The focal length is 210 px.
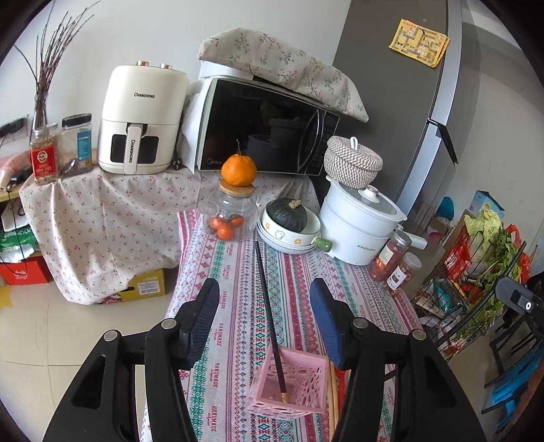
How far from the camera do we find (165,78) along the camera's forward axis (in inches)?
14.27

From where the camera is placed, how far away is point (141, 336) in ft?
0.22

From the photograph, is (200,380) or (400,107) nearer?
(200,380)

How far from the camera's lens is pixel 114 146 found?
39.1cm

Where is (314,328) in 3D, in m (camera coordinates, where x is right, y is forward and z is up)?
(0.092, 0.359, -0.189)

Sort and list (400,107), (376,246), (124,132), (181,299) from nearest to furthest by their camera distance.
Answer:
1. (181,299)
2. (124,132)
3. (376,246)
4. (400,107)

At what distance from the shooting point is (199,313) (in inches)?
3.27

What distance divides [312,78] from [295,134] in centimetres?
19.2

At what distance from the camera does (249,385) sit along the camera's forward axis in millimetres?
244

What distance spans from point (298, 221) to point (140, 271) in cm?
46.7

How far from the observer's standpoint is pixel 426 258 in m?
1.49

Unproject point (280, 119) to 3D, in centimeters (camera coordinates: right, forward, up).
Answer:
(4.1, 54.0, 31.6)

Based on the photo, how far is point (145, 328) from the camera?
53.2 cm

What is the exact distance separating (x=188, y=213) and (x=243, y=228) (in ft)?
0.58

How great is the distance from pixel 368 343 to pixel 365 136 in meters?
0.89

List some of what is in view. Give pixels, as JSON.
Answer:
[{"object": "striped tablecloth", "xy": [306, 279]}, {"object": "black chopstick", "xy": [269, 316]}, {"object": "pink basket", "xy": [289, 384]}]

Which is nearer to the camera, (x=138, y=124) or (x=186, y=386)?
(x=186, y=386)

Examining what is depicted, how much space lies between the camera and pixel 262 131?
0.54 m
